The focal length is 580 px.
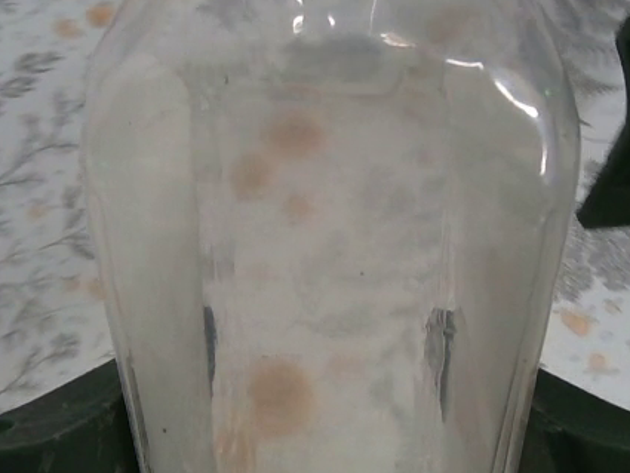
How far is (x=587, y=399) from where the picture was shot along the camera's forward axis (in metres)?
0.086

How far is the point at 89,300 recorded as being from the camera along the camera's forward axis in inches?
14.25

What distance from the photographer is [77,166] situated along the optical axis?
1.257 feet

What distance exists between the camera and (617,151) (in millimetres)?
260

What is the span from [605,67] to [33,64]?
401 mm

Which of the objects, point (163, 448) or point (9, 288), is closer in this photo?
point (163, 448)

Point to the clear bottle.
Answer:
[323,260]

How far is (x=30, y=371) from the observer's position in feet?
1.150

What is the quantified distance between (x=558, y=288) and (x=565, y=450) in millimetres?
334

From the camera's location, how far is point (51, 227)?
373 mm

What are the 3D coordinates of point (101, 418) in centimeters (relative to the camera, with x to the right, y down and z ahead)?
(-2.9, 2.5, 7.9)

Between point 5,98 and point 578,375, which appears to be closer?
point 578,375

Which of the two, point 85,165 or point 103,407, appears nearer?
point 103,407

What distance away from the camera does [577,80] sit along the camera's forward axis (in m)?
0.405

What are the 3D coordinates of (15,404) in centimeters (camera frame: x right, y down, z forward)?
(-18.0, 10.1, 34.6)

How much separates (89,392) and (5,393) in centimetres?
30.6

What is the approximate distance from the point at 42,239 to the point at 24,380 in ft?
0.289

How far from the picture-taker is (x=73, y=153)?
0.385 metres
